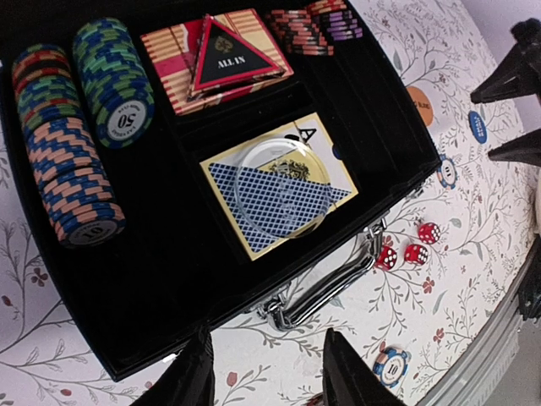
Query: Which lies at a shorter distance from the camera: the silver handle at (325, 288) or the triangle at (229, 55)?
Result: triangle
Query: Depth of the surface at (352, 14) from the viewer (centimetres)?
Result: 21.5
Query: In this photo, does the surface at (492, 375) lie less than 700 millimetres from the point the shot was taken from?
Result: yes
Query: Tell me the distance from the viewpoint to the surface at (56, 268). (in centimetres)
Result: 11.8
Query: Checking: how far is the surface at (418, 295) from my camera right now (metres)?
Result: 0.238
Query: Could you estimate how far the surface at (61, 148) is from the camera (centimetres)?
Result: 11.7
